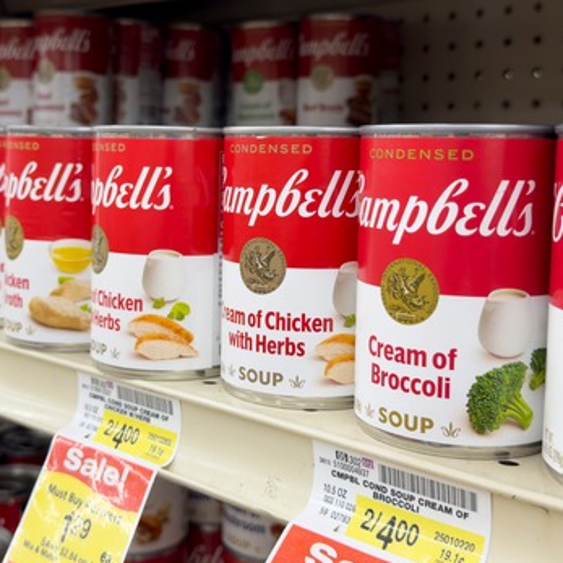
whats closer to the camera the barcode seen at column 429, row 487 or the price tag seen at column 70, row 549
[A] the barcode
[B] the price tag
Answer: [A] the barcode
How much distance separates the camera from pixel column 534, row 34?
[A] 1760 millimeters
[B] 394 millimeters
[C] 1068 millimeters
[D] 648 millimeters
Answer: [D] 648 millimeters
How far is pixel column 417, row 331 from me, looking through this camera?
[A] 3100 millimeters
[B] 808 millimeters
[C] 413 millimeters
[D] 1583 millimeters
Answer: [C] 413 millimeters
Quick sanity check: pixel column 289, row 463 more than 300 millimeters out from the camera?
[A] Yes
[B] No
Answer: [A] Yes
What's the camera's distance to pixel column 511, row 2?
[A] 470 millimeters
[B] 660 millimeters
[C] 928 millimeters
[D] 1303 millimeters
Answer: [B] 660 millimeters
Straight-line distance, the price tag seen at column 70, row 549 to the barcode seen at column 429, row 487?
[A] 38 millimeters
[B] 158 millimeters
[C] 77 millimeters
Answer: [B] 158 millimeters
